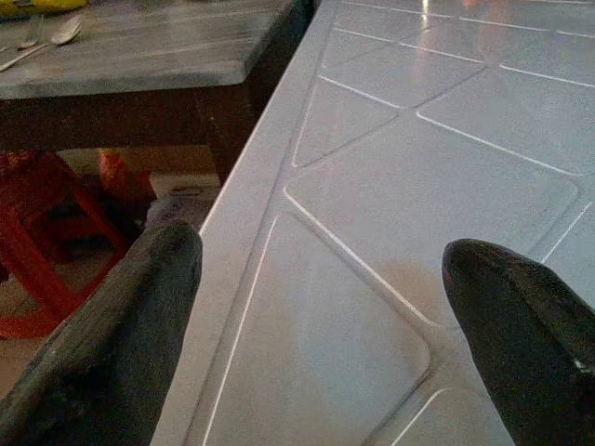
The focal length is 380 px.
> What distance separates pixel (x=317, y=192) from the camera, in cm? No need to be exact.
18 centimeters.
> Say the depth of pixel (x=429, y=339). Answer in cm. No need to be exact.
12 centimeters.
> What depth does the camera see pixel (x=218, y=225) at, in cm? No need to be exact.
17 centimeters.
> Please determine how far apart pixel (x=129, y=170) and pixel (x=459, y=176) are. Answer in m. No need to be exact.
1.01 meters.
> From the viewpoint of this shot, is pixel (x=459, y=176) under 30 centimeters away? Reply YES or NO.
YES.
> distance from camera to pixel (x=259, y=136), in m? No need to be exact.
0.23 meters.
